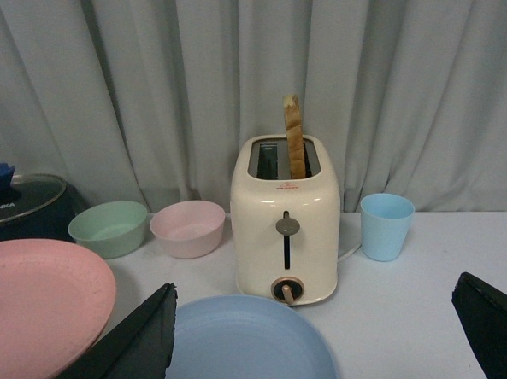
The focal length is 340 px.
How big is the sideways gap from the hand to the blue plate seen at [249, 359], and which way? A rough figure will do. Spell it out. Left by four centimetres
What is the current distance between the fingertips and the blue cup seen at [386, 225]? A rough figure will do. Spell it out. Thirty-nine centimetres
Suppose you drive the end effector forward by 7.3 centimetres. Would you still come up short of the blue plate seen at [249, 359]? Yes
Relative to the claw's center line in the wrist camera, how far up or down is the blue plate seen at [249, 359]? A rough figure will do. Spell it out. Down by twenty-five centimetres
